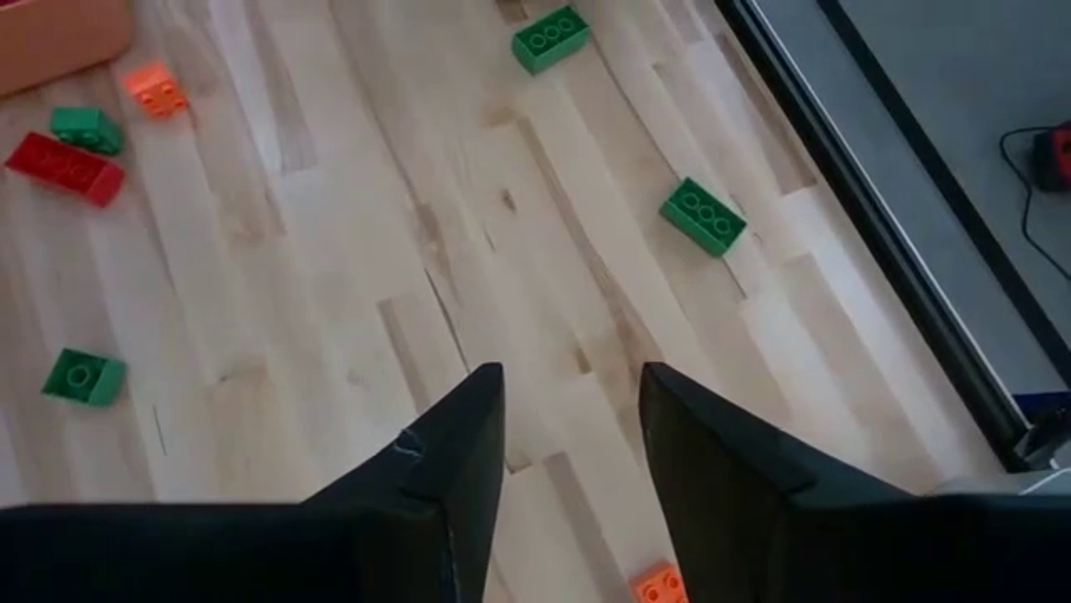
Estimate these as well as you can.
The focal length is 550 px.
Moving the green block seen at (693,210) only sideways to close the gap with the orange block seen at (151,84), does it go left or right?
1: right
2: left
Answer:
2
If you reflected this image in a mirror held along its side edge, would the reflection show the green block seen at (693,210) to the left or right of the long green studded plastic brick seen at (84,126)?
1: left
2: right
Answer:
1
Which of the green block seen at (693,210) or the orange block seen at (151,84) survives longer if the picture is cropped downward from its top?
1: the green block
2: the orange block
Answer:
1
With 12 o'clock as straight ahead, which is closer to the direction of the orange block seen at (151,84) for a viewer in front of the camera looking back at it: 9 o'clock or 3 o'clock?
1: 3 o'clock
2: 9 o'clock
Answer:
1
